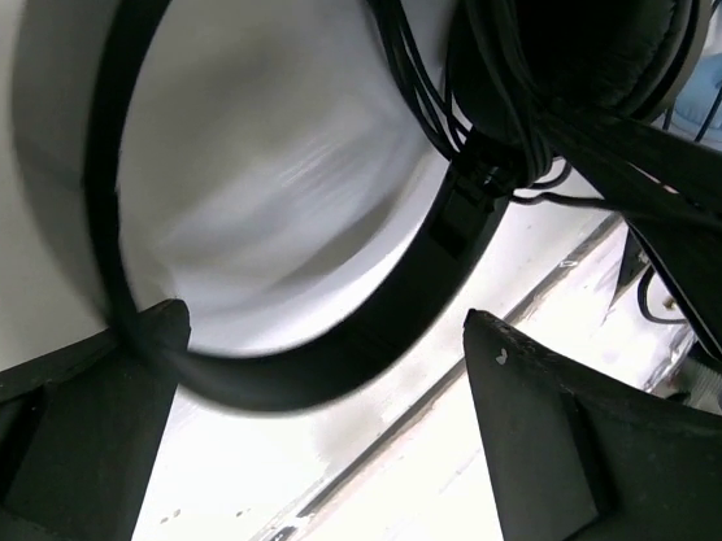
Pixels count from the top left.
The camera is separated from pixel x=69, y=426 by 84 millimetres.
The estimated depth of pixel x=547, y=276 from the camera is 325 millimetres.
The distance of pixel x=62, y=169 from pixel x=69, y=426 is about 59 millimetres.
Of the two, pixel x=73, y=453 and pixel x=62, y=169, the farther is pixel x=62, y=169.
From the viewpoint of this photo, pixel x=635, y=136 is 102 millimetres away.
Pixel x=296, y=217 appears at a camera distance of 164 millimetres.
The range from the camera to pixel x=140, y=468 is 119 millimetres.
